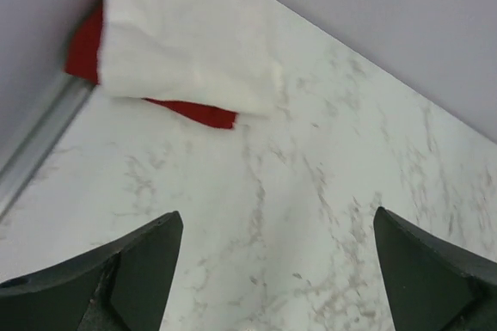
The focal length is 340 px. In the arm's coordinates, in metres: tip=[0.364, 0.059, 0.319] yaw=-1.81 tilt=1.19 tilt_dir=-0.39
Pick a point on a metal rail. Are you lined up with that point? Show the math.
Metal rail: pixel (38, 137)
Where the gripper would land if lowered vertically: (194, 256)
Gap right in the image ≈ -0.194 m
Gap up in the image ≈ 0.138 m
Image right, in the arm's axes = (cos(yaw), sin(yaw)) = (cos(-1.81), sin(-1.81)) = (-0.237, -0.972)
Image up, in the arm's axes = (-sin(yaw), cos(yaw)) = (0.972, -0.237)
Move = gap right · image right + gap up · image up = -0.194 · (-0.237, -0.972) + 0.138 · (0.972, -0.237) = (0.180, 0.156) m
Target = tip + move = (0.364, 0.059) + (0.180, 0.156) = (0.544, 0.215) m
Distance to move = √(0.180² + 0.156²) = 0.238 m
Lined up (within 0.02 m)? 0.238 ≥ 0.02, so no
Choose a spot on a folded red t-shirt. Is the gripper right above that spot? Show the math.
Folded red t-shirt: pixel (195, 113)
Where the gripper would land if lowered vertically: (194, 256)
Gap right in the image ≈ -0.013 m
Gap up in the image ≈ 0.184 m
Image right, in the arm's axes = (cos(yaw), sin(yaw)) = (cos(-1.81), sin(-1.81)) = (-0.237, -0.972)
Image up, in the arm's axes = (-sin(yaw), cos(yaw)) = (0.972, -0.237)
Move = gap right · image right + gap up · image up = -0.013 · (-0.237, -0.972) + 0.184 · (0.972, -0.237) = (0.182, -0.031) m
Target = tip + move = (0.364, 0.059) + (0.182, -0.031) = (0.546, 0.028) m
Distance to move = √(0.182² + (-0.031)²) = 0.185 m
Lined up (within 0.02 m)? 0.185 ≥ 0.02, so no
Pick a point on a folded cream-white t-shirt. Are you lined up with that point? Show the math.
Folded cream-white t-shirt: pixel (181, 39)
Where the gripper would land if lowered vertically: (194, 256)
Gap right in the image ≈ -0.040 m
Gap up in the image ≈ 0.258 m
Image right, in the arm's axes = (cos(yaw), sin(yaw)) = (cos(-1.81), sin(-1.81)) = (-0.237, -0.972)
Image up, in the arm's axes = (-sin(yaw), cos(yaw)) = (0.972, -0.237)
Move = gap right · image right + gap up · image up = -0.040 · (-0.237, -0.972) + 0.258 · (0.972, -0.237) = (0.260, -0.022) m
Target = tip + move = (0.364, 0.059) + (0.260, -0.022) = (0.624, 0.037) m
Distance to move = √(0.260² + (-0.022)²) = 0.261 m
Lined up (within 0.02 m)? 0.261 ≥ 0.02, so no
